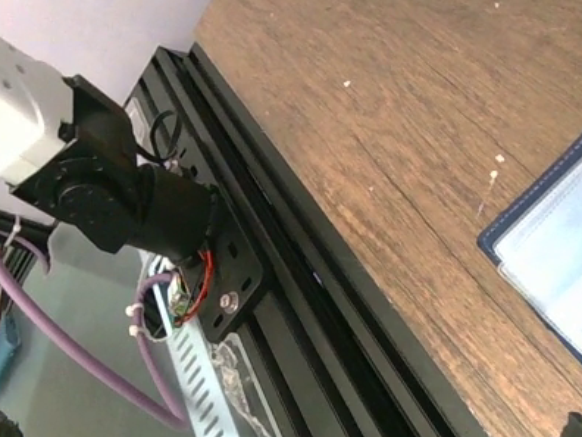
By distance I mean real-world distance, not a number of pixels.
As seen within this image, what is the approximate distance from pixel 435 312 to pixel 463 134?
95 millimetres

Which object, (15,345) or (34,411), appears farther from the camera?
(15,345)

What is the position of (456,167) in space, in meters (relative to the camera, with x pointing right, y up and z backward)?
(0.086, 0.027, -0.300)

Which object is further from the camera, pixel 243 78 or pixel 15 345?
pixel 15 345

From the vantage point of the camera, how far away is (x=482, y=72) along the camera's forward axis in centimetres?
30.8

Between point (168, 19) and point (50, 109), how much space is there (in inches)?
14.73

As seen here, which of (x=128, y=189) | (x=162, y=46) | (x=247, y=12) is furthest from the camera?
(x=162, y=46)

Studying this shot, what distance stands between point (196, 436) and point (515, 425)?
0.743 ft

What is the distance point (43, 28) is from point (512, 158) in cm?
53.5

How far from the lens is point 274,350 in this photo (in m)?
0.356

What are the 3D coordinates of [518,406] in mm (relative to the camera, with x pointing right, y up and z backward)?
(95, -79, -237)

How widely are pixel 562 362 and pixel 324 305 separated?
148 millimetres

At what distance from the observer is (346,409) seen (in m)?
0.306

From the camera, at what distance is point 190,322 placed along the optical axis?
0.430 meters

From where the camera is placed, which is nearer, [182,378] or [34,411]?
[182,378]

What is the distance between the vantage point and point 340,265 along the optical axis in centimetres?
34.7

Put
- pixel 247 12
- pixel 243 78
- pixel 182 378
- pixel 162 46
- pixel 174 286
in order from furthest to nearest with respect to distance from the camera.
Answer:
pixel 162 46
pixel 247 12
pixel 243 78
pixel 174 286
pixel 182 378

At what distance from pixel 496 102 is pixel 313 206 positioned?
0.134 metres

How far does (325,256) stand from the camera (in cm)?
35.9

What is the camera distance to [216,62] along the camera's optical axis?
1.797ft

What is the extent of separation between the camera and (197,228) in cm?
42.3

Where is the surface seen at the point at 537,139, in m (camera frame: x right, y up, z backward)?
(0.115, 0.037, -0.271)

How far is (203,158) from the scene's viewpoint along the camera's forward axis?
48.4 centimetres
